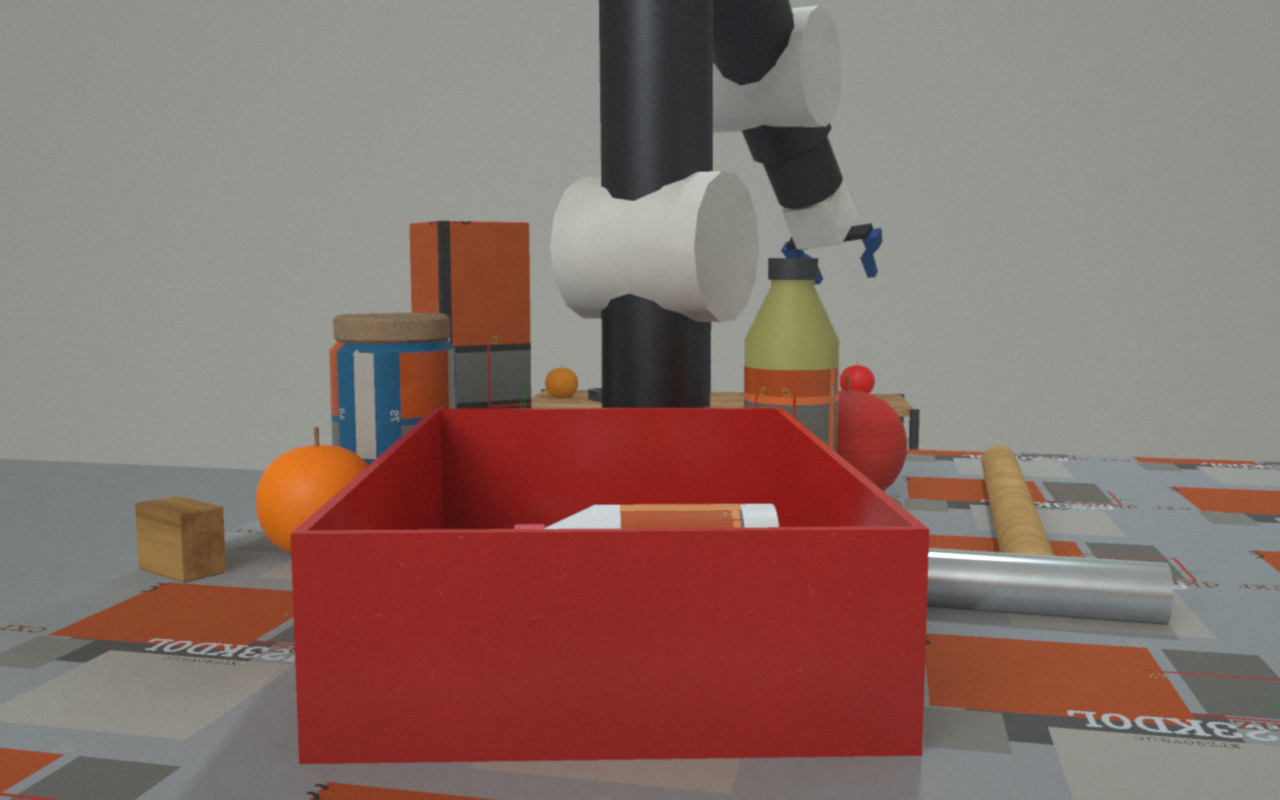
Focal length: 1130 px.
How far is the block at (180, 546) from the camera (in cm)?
59.8
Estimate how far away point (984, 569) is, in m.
0.507
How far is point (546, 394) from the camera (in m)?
2.455
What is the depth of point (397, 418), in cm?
65.0
